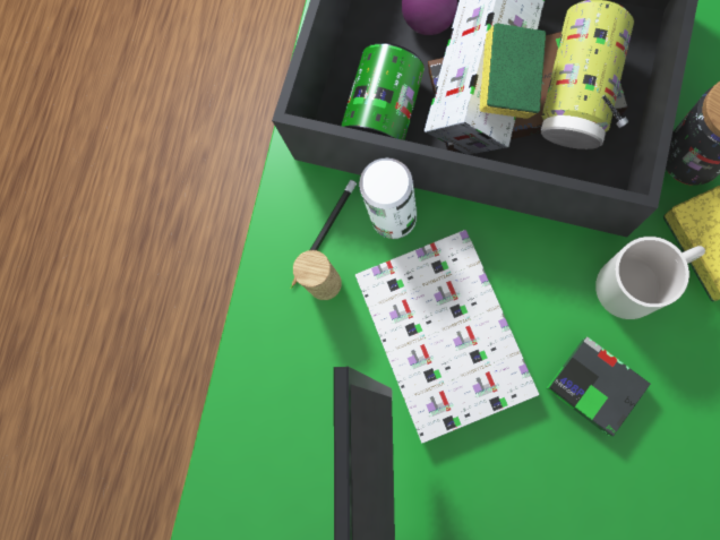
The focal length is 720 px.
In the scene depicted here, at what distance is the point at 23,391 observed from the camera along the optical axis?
153.6 cm

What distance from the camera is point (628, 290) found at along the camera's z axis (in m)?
0.794

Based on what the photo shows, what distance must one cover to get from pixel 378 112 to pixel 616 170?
0.934 ft

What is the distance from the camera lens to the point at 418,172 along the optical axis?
78.9cm

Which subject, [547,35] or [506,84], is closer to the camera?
[506,84]

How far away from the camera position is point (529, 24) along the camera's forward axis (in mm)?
804

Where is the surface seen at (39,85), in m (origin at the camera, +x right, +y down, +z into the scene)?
(-0.735, -0.424, 1.674)

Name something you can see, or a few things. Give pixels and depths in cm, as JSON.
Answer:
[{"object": "jar", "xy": [719, 129], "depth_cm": 67.7}, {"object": "pencil", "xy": [331, 219], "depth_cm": 84.3}, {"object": "ball", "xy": [429, 6], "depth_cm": 82.1}]

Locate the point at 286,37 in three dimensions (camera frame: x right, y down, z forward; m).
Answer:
(-0.166, -0.527, 1.630)

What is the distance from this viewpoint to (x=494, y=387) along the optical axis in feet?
2.526

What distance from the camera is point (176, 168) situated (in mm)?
1597

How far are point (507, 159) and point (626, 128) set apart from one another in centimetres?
14.4

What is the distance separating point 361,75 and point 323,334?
0.976 ft

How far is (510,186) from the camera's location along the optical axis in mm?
749

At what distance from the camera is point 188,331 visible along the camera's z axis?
1.522 m

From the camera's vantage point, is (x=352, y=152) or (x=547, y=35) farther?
(x=547, y=35)

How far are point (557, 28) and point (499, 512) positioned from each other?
56.8cm
